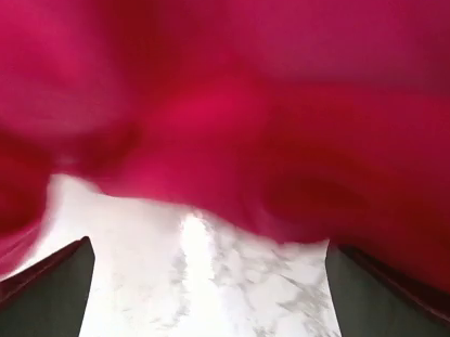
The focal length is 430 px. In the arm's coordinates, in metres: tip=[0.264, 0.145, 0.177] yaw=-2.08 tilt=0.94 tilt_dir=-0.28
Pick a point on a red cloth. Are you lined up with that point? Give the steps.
Red cloth: at (269, 80)
Spot straight below the gripper: (275, 229)
Offset right in the image ≈ -0.001 m
Offset up in the image ≈ 0.102 m
Image right, in the arm's axes = (cos(yaw), sin(yaw)) = (cos(-2.08), sin(-2.08)) = (-0.487, -0.873)
Image up, in the arm's axes = (-sin(yaw), cos(yaw)) = (0.873, -0.487)
Move = offset right * image right + offset up * image up = -0.001 * (-0.487, -0.873) + 0.102 * (0.873, -0.487) = (0.090, -0.049) m
Goal = tip + move = (0.264, 0.145) + (0.090, -0.049) = (0.354, 0.096) m
Distance to move = sqrt(0.090^2 + (-0.049)^2) = 0.102 m
Lined up (within 0.02 m)? 0.102 >= 0.02, so no
